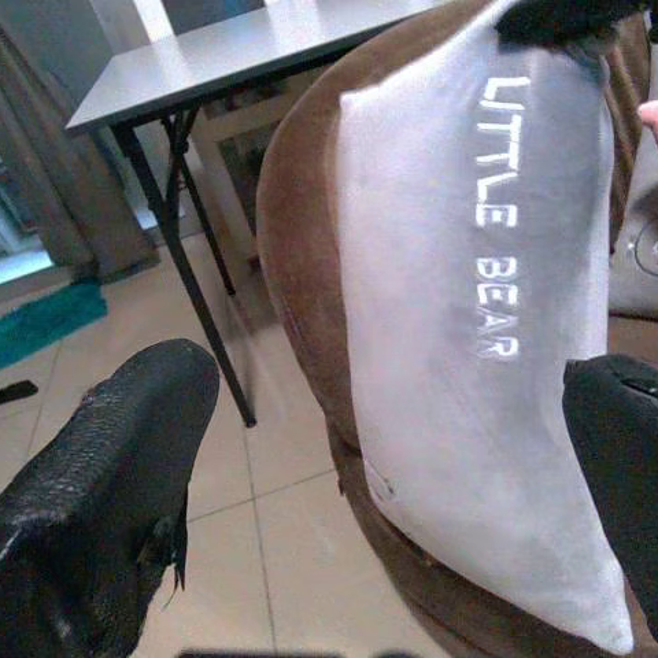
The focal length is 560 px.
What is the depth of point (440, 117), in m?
0.33
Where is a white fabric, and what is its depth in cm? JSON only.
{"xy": [476, 156], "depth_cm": 32.0}
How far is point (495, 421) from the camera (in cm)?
36.3
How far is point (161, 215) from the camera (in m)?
0.94
